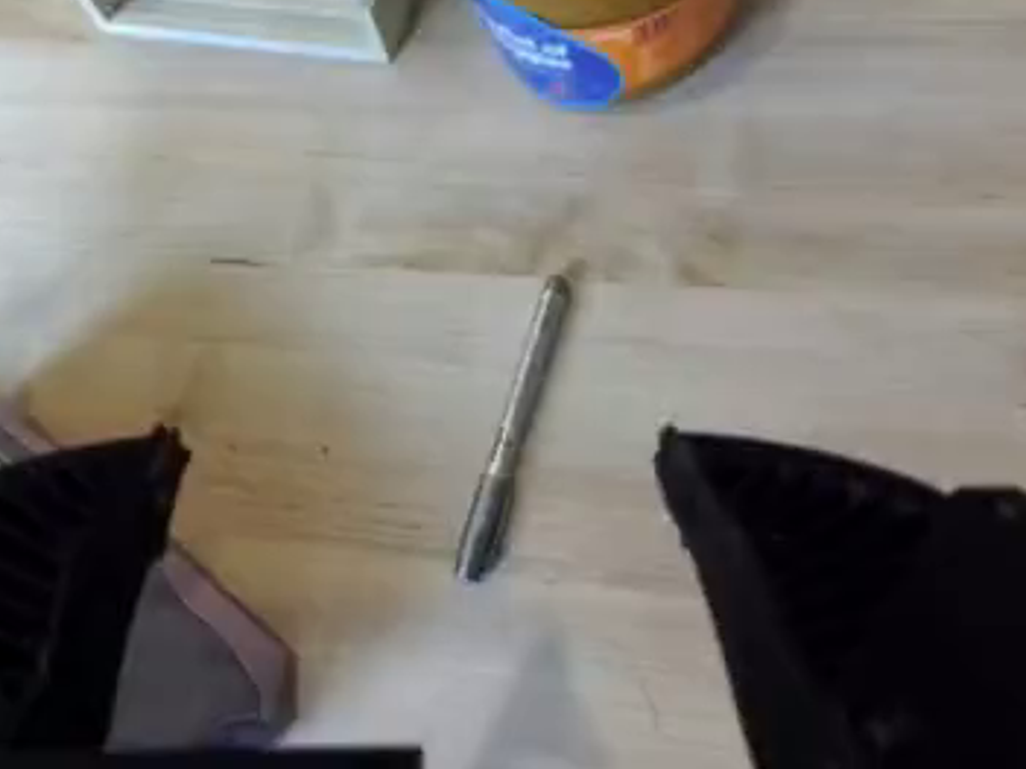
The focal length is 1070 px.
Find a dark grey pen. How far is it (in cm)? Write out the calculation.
Location: (486, 527)
Endpoints: (471, 579), (555, 275)
Apparent size = sqrt((555 - 471)^2 + (579 - 275)^2) = 315 px
True size ≈ 14.1 cm
Depth = focal length * true size / apparent size = 1070 * 14.1 / 315 = 47.9 cm
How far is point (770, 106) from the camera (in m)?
0.502
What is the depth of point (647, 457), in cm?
45.0
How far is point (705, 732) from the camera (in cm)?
40.3
